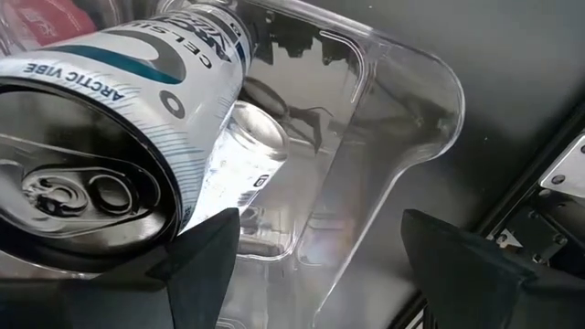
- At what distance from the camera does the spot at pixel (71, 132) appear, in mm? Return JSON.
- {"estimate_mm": 73}
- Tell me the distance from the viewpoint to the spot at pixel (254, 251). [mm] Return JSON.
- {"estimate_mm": 282}
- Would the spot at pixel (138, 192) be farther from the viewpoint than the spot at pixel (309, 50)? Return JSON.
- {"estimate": false}
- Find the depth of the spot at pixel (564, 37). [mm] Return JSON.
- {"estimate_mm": 197}
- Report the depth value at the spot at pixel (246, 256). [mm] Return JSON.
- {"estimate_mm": 284}
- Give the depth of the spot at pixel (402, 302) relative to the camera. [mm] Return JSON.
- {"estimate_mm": 344}
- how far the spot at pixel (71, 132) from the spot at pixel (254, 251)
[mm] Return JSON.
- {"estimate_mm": 228}
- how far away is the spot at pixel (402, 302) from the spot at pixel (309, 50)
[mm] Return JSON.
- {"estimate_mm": 303}
